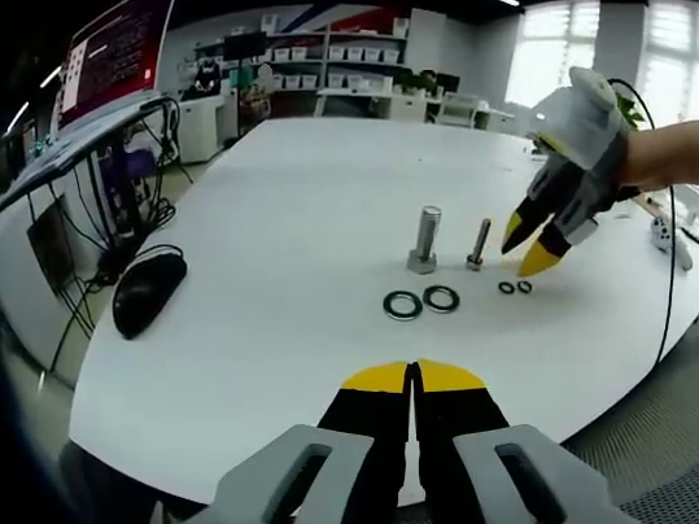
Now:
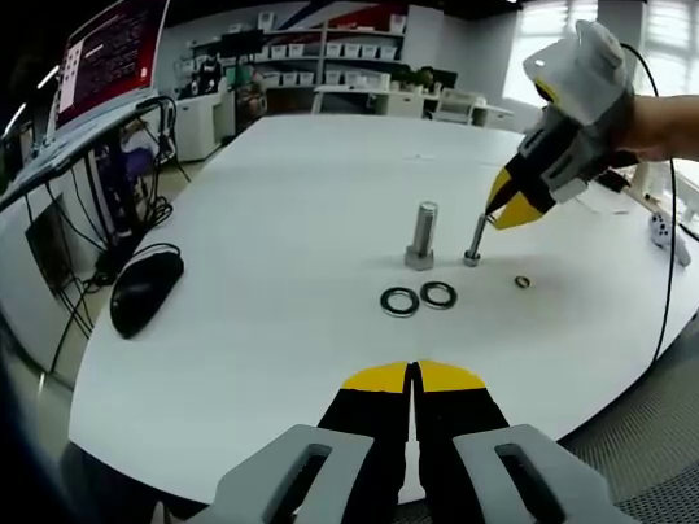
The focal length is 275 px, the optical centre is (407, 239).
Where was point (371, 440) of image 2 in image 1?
on the gripper
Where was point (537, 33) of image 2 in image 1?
[539, 36]
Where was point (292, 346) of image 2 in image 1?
[295, 349]
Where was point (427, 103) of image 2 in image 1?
[429, 106]
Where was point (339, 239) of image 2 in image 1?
[342, 242]
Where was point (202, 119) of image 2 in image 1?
[205, 121]
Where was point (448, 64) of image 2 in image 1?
[450, 67]
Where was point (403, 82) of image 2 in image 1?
[406, 86]
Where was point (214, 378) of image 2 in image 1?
[217, 379]
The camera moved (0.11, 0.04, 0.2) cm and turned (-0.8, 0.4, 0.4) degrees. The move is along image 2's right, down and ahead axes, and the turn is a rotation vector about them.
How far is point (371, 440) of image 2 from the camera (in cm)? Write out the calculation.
In image 1: it moves with the camera, so can't triangulate
Depth ≈ 5.7 cm
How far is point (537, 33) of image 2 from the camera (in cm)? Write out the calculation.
In image 1: (539, 36)
Lens distortion: too large to triangulate
Depth ≈ 270.3 cm
